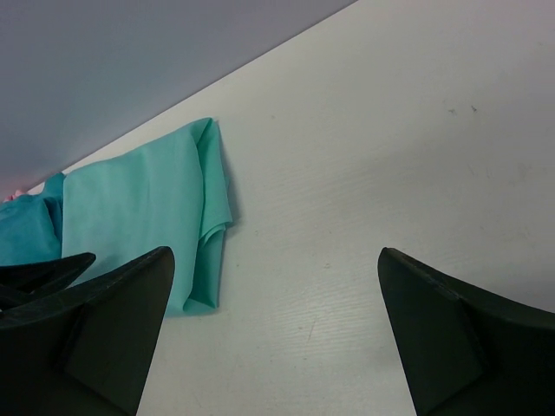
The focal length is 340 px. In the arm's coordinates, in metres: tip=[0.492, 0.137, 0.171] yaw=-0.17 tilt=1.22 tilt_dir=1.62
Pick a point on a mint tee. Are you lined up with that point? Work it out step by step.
Mint tee: pixel (153, 216)
Where the gripper would land if lowered straight down: (370, 277)
Offset right in the picture ≈ -0.251 m
Offset up in the picture ≈ 0.082 m
Picture right, in the arm's axes = (cos(yaw), sin(yaw)) = (cos(-0.17), sin(-0.17)) = (0.986, -0.169)
Picture up, in the arm's axes = (-sin(yaw), cos(yaw)) = (0.169, 0.986)
Move = offset right × picture right + offset up × picture up = -0.251 × (0.986, -0.169) + 0.082 × (0.169, 0.986) = (-0.234, 0.123) m
Goal = tip + move = (0.492, 0.137) + (-0.234, 0.123) = (0.258, 0.260) m
Distance to move = √((-0.234)² + 0.123²) = 0.264 m
Lined up (within 0.02 m)? 0.264 ≥ 0.02, so no
